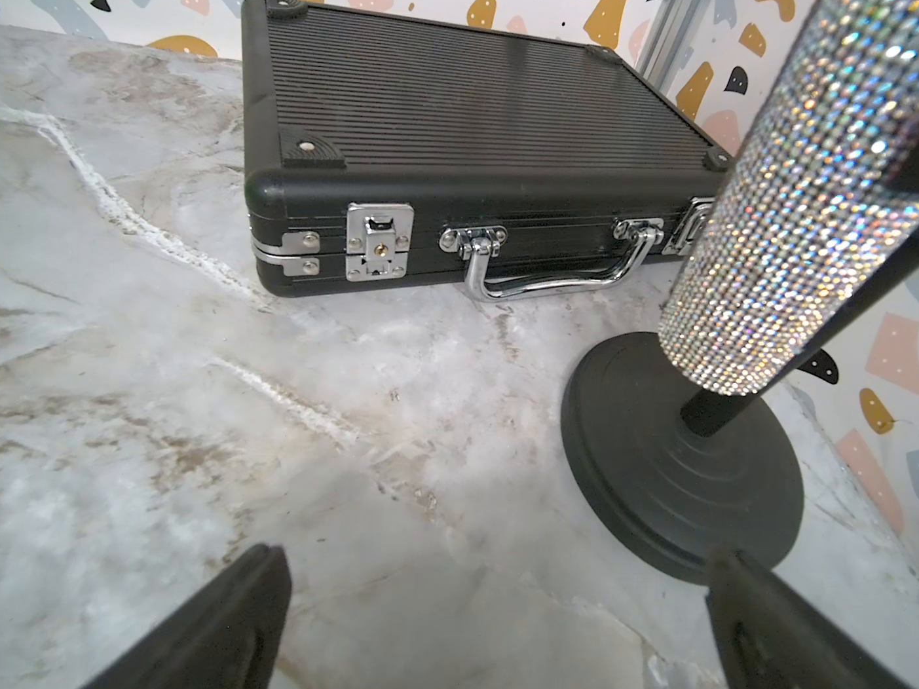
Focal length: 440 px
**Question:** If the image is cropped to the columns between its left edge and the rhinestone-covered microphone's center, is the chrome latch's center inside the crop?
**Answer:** yes

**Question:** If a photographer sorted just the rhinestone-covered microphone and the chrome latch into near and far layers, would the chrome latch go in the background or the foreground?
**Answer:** the background

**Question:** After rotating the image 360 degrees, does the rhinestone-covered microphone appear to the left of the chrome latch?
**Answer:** no

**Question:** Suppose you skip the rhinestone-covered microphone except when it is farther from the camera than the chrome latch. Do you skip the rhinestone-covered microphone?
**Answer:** yes

